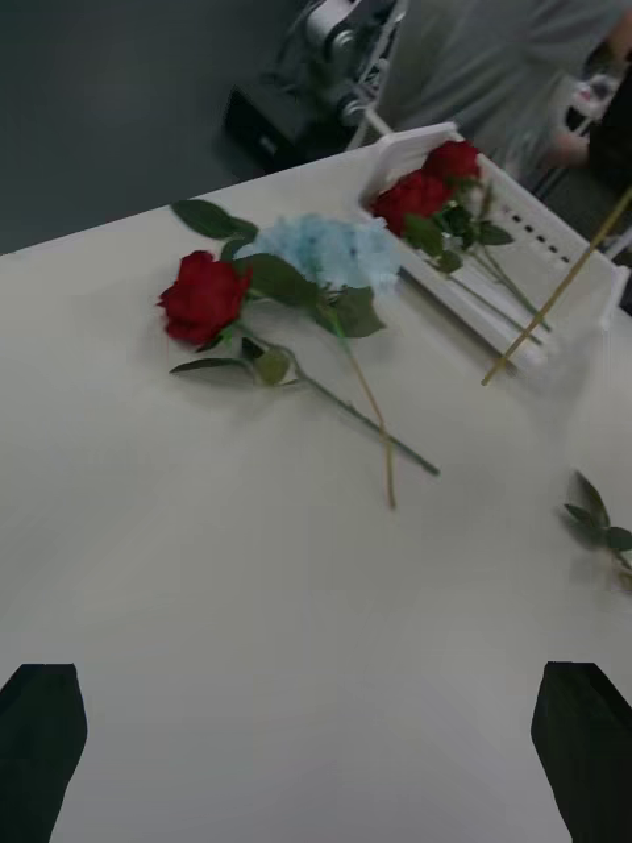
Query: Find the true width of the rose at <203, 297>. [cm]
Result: Something like 5.7 centimetres.
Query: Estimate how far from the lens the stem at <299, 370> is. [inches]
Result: Around 20.0 inches.
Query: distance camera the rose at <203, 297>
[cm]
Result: 42.7 centimetres, roughly.
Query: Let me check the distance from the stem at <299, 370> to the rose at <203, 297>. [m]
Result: Roughly 0.124 metres in a straight line.
